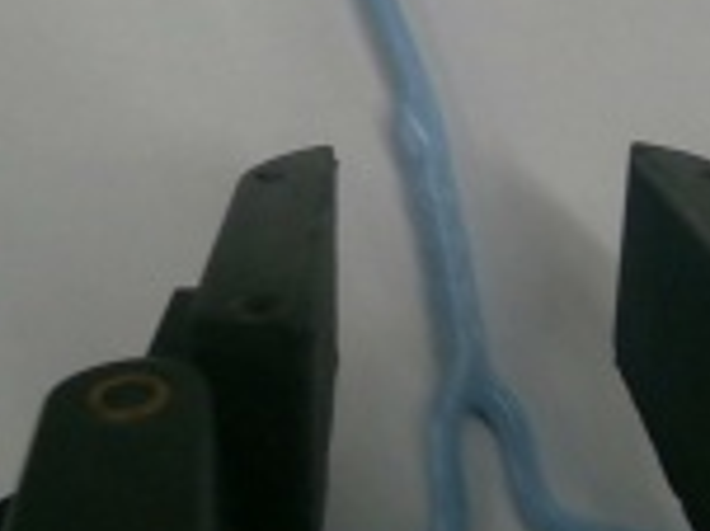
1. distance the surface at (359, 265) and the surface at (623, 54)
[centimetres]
4.3cm
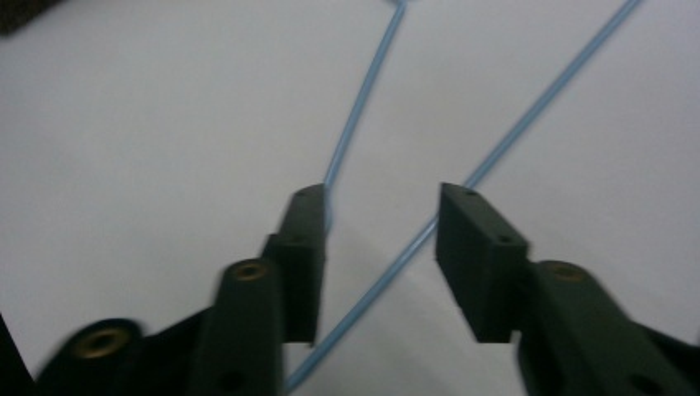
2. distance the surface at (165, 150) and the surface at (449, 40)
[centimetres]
17.1cm
